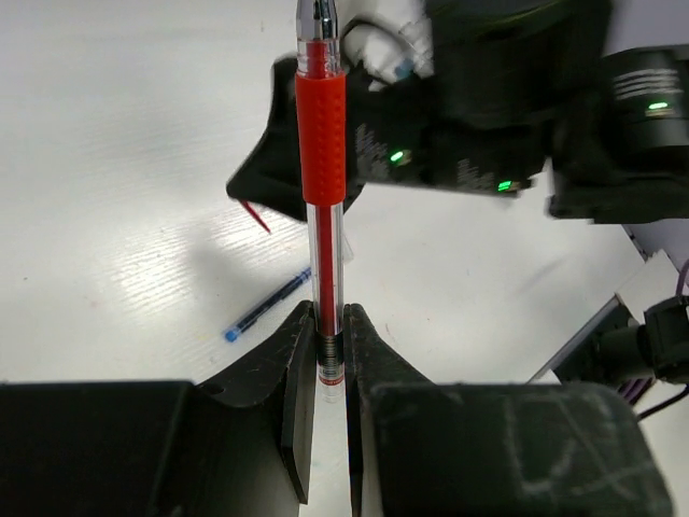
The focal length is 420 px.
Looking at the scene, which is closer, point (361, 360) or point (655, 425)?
point (361, 360)

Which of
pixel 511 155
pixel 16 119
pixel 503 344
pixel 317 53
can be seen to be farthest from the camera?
pixel 503 344

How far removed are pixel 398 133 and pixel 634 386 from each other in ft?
1.798

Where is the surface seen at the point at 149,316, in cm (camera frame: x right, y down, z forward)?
(-15.5, 4.0, 32.7)

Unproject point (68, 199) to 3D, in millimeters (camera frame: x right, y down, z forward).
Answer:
(-221, -51, 329)

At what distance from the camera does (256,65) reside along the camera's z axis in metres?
0.464

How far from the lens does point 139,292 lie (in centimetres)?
33.0

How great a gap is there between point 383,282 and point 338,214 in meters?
0.335

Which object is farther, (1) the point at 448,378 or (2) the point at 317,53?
(1) the point at 448,378

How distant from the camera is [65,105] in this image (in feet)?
1.161

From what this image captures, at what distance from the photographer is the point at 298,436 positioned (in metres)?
0.093

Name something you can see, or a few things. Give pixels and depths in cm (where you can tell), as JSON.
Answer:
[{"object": "clip", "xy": [258, 214]}, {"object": "blue pen", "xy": [269, 305], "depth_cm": 37.2}, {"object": "red pen", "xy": [321, 140], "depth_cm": 9.2}]

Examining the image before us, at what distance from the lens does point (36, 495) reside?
29 millimetres

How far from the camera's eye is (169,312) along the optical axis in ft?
1.099

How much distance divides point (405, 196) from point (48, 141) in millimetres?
348

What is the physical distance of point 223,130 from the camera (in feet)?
1.362

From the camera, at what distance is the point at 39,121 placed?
1.116 ft

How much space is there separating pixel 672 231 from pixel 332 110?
81.0cm
